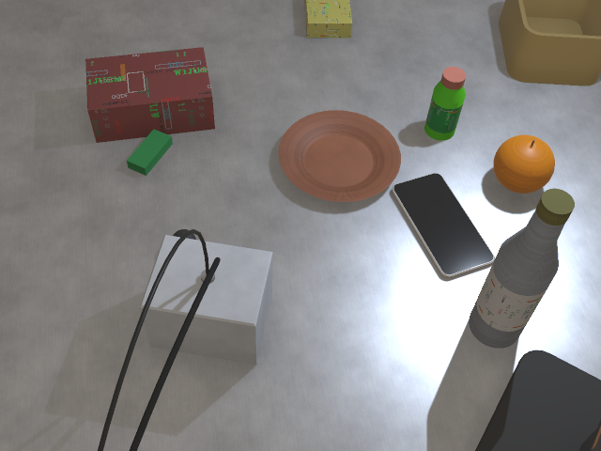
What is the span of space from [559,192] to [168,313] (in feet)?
1.30

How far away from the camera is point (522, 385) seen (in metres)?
0.80

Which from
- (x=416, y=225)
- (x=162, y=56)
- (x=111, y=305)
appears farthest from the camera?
(x=162, y=56)

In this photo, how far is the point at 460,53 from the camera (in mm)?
1135

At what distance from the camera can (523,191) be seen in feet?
3.09

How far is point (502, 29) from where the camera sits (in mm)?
1153

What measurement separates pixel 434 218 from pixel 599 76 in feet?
1.32

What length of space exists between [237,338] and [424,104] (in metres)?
0.48

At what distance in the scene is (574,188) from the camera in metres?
0.98

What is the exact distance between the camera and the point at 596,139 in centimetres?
103.5

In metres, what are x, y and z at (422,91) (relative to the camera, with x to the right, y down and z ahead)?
(0.179, -0.197, 1.081)

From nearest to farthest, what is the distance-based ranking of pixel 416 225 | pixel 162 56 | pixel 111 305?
pixel 111 305 < pixel 416 225 < pixel 162 56

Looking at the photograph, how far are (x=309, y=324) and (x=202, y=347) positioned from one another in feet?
0.42

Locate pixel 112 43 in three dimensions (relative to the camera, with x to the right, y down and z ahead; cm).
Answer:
(-28.7, -27.7, 111.8)

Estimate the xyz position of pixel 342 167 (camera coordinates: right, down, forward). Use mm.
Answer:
(56, -77, 981)

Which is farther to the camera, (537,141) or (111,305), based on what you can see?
(537,141)

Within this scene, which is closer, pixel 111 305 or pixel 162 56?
pixel 111 305

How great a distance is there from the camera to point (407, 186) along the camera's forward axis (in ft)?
3.15

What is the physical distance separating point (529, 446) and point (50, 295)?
0.56 meters

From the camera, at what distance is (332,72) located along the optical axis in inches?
43.22

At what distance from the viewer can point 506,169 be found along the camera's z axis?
93.1 centimetres

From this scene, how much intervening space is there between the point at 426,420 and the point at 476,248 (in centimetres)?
23.3

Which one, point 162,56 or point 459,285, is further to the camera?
point 162,56
